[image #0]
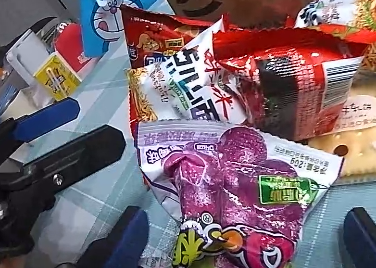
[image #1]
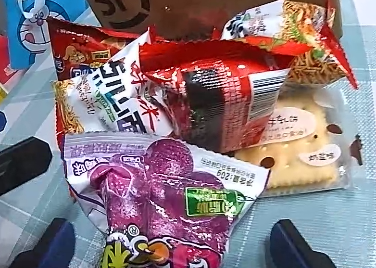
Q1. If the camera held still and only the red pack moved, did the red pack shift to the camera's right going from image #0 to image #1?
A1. No

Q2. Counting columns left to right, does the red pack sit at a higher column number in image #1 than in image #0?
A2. No

